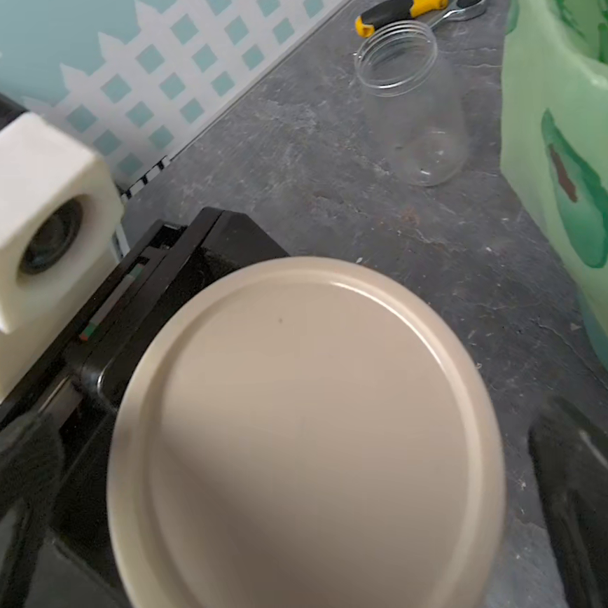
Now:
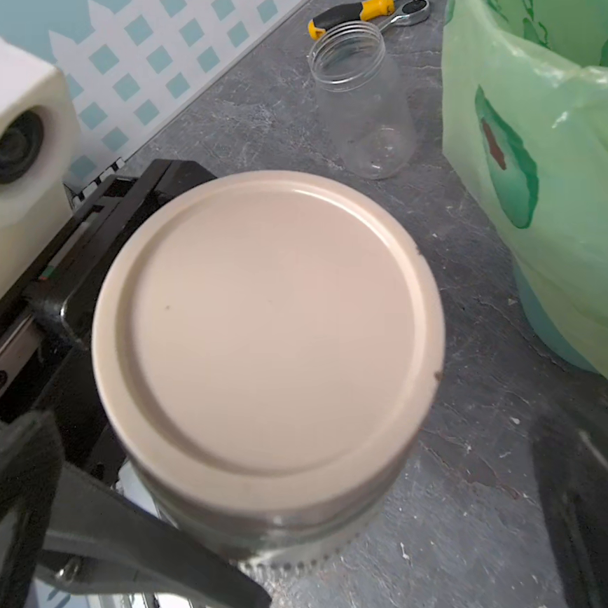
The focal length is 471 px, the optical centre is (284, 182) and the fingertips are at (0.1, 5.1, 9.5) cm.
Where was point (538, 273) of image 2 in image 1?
out of view
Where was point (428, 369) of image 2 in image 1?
[490, 481]
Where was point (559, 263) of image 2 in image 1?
out of view
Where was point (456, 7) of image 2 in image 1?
[520, 16]
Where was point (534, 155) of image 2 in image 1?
out of view
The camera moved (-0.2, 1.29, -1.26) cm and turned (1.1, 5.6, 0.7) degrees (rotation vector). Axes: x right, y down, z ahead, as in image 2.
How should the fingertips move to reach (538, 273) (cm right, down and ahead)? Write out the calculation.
In image 1: out of view, so can't triangulate
Depth ≈ 20.9 cm
Right of the camera ≈ 11.3 cm
Down from the camera ≈ 3.8 cm
From the fingertips = (right, down, depth) - fingertips = (11.3, 3.8, 20.9) - (0.1, 5.1, 9.5) = (11.2, -1.3, 11.4) cm
Would the fingertips close on that exact spot? no
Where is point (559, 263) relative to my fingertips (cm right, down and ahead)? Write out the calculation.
In image 1: out of view, so can't triangulate
Depth ≈ 18.2 cm
Right of the camera ≈ 10.7 cm
Down from the camera ≈ 2.9 cm
From the fingertips = (right, down, depth) - fingertips = (10.7, 2.9, 18.2) - (0.1, 5.1, 9.5) = (10.6, -2.2, 8.7) cm
Would the fingertips close on that exact spot? no
